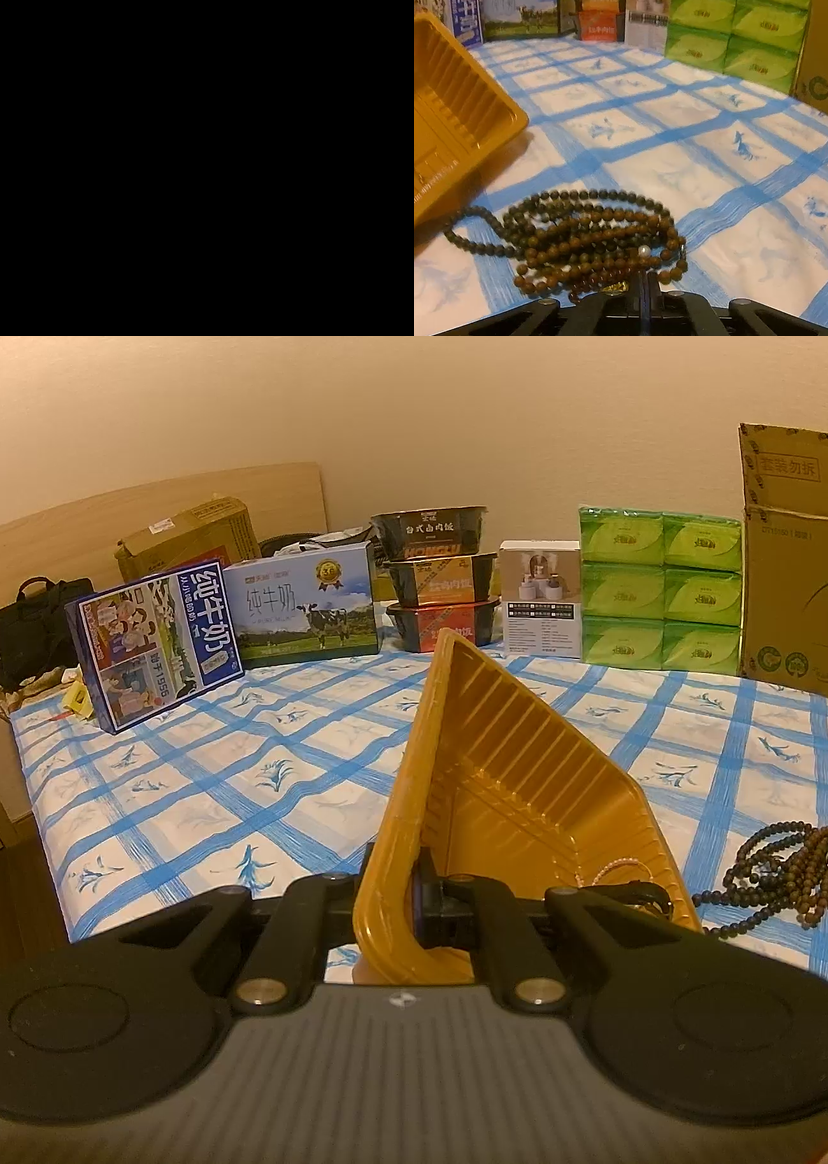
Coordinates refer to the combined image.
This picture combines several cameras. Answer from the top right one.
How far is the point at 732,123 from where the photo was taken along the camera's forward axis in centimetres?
36.8

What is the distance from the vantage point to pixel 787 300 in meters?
0.166

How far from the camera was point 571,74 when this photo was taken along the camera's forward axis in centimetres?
51.3

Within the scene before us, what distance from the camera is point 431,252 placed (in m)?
0.201

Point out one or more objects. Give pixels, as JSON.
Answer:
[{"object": "thin chain", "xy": [415, 199]}]

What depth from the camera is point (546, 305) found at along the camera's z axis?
0.082m

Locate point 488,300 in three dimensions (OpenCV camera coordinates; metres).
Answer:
(-0.089, 0.084, 0.171)

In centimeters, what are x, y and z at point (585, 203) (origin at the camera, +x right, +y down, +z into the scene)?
(-2.8, 2.8, 23.7)

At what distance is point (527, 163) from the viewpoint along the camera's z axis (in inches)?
11.65

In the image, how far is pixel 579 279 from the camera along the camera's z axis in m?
0.180

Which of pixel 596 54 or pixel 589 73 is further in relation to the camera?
pixel 596 54

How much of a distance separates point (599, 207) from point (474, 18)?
0.858 meters

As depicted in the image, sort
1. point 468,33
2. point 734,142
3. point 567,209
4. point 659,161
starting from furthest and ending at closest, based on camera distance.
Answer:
point 468,33 → point 734,142 → point 659,161 → point 567,209

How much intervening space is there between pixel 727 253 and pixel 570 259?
111mm

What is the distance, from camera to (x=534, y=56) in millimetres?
641

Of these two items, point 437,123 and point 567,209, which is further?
point 437,123

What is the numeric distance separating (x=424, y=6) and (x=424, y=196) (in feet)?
2.588

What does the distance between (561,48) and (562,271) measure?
62.7 centimetres
